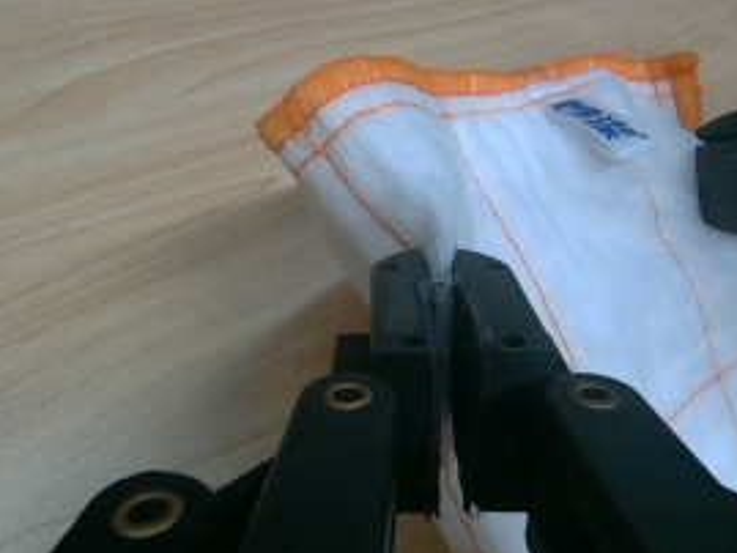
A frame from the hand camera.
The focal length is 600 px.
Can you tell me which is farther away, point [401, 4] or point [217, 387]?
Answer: point [401, 4]
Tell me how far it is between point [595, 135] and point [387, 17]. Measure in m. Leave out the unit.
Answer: 0.153
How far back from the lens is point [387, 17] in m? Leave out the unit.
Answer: 0.255
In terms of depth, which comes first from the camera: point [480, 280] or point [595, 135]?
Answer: point [480, 280]
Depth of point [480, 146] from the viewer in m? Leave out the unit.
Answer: 0.124
